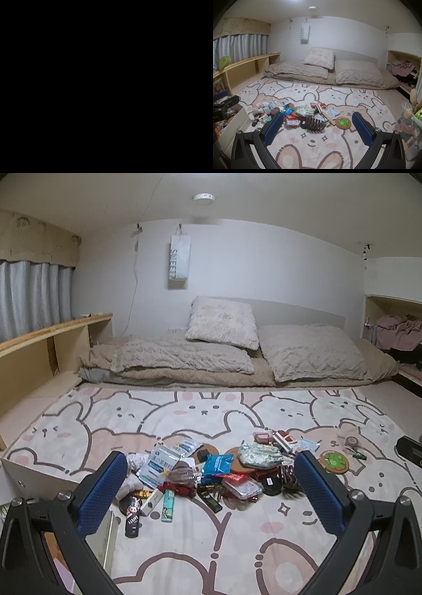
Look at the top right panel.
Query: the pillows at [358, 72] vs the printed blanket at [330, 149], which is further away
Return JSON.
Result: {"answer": "pillows"}
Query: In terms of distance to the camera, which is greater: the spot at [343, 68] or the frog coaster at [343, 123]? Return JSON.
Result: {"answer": "spot at [343, 68]"}
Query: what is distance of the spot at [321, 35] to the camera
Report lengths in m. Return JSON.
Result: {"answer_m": 1.037}
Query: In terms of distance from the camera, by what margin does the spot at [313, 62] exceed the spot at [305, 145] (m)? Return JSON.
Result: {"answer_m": 0.691}
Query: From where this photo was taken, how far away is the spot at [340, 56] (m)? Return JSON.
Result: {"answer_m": 1.149}
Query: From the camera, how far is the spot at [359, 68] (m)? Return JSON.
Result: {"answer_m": 0.910}
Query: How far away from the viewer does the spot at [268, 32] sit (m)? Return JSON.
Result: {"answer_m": 1.001}
